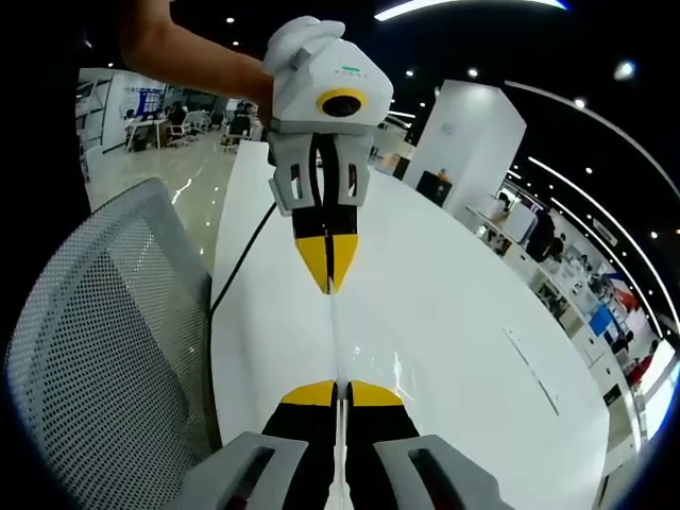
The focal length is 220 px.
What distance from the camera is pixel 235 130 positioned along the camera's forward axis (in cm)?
375.2

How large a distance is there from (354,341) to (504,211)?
2716 millimetres

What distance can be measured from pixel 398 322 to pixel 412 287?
12.0 centimetres

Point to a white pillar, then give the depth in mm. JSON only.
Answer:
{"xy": [478, 138], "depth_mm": 1889}

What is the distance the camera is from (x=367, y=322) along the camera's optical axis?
322 millimetres

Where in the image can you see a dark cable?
[234, 273]

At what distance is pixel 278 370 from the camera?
0.220 metres

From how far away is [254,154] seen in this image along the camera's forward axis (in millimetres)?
947

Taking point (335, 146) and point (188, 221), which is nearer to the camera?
point (335, 146)

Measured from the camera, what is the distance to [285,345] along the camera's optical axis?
0.812 feet

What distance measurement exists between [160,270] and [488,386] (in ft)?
1.633

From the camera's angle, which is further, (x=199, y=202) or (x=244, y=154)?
(x=199, y=202)

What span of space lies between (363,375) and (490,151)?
10.009ft

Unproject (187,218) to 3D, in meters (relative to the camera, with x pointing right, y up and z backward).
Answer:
(-1.499, 0.544, -1.806)

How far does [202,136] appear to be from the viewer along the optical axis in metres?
4.068

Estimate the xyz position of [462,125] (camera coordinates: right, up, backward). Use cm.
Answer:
(150.1, 180.2, -200.1)

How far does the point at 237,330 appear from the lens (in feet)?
0.784

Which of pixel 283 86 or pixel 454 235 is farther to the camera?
pixel 454 235

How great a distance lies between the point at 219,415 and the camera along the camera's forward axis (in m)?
0.156
